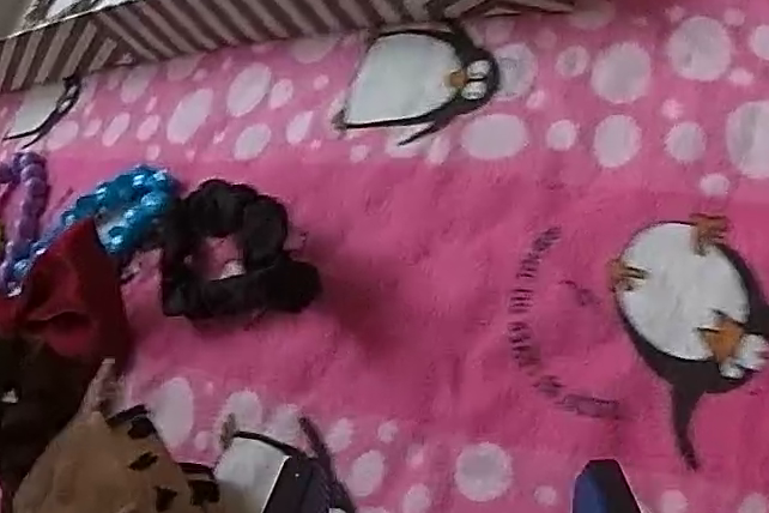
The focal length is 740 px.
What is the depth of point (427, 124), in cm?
21.4
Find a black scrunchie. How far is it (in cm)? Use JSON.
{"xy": [222, 209], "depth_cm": 20.2}
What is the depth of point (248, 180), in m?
0.23
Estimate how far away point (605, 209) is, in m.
0.18
